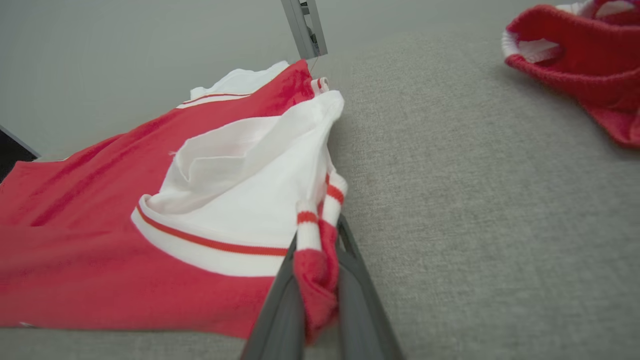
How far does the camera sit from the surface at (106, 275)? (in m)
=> around 0.133 m
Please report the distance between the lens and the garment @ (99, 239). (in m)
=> around 0.152 m
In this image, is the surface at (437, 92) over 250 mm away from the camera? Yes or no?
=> no
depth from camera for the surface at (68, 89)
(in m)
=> around 0.647 m
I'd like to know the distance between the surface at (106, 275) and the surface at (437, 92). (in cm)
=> around 24.4 cm
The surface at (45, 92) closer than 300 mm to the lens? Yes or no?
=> no
